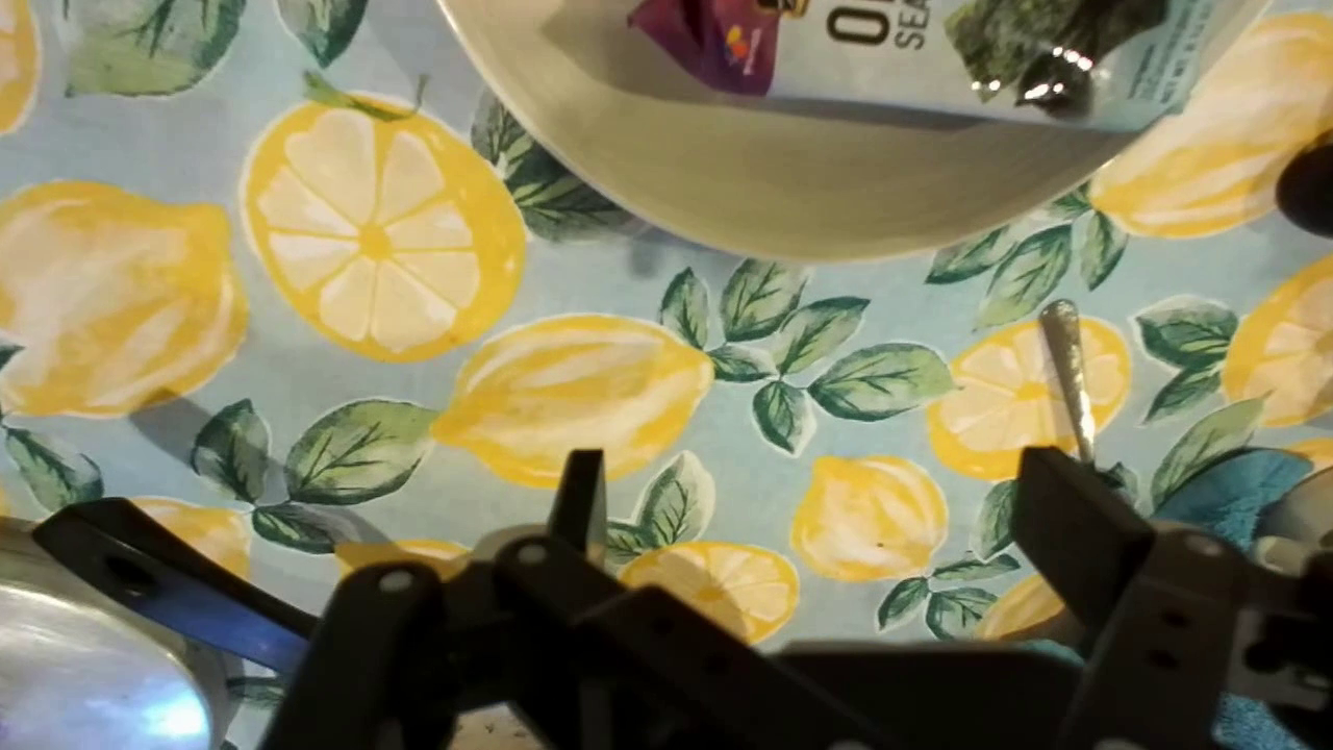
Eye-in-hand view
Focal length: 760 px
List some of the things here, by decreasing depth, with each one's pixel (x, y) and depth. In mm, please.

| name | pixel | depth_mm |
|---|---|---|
| blue cloth | [1227, 499] | 312 |
| silver spoon | [1059, 321] | 268 |
| metal pot | [80, 670] | 265 |
| white bowl | [779, 180] | 206 |
| black object | [1058, 81] | 167 |
| seaweed snack package | [1109, 65] | 166 |

